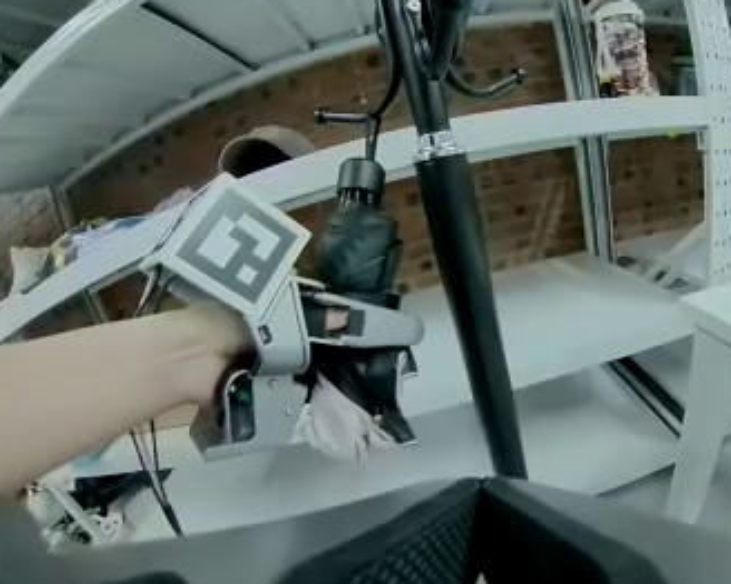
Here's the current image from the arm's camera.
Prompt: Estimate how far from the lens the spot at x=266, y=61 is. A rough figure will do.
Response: 99 cm

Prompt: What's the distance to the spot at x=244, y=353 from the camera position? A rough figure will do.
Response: 22 cm

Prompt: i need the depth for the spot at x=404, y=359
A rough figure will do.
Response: 27 cm

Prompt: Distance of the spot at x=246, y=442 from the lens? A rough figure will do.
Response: 21 cm

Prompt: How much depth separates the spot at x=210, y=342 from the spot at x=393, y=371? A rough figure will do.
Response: 4 cm

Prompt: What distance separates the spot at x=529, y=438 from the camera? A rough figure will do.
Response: 87 cm

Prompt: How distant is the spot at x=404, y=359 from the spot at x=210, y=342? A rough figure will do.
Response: 14 cm

